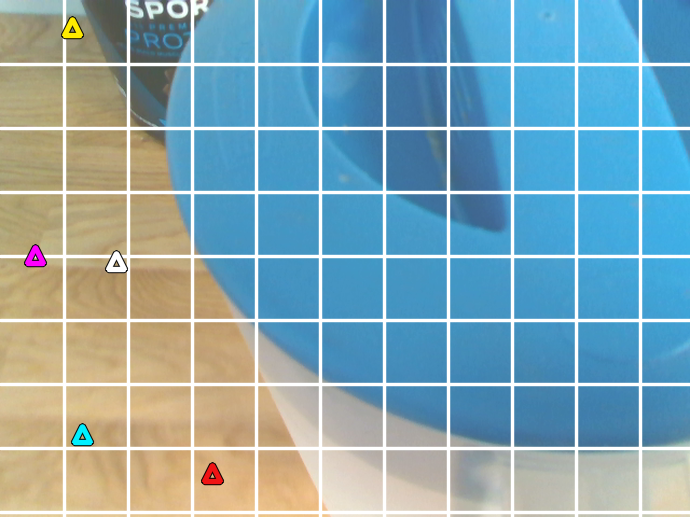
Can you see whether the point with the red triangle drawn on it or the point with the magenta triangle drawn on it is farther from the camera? The point with the magenta triangle drawn on it is further.
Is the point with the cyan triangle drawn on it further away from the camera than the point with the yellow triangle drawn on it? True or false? false
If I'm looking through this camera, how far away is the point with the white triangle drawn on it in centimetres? It's 43.3 cm away.
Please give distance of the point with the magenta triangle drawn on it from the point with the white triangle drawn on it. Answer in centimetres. Straight line: 5.4 cm.
